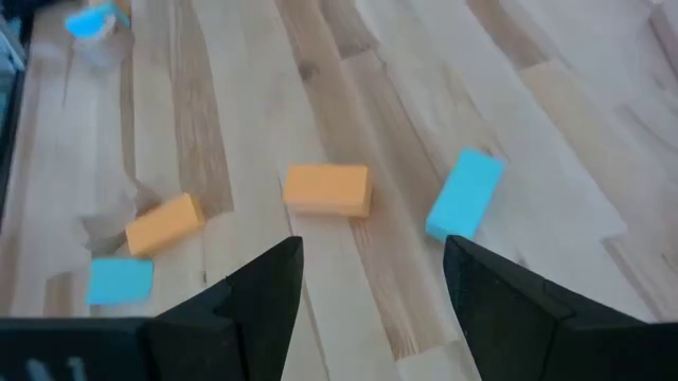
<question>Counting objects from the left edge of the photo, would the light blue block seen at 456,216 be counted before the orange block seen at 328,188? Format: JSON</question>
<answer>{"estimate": "no"}</answer>
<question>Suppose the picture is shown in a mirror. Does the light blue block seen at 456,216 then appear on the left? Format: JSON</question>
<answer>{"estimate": "yes"}</answer>
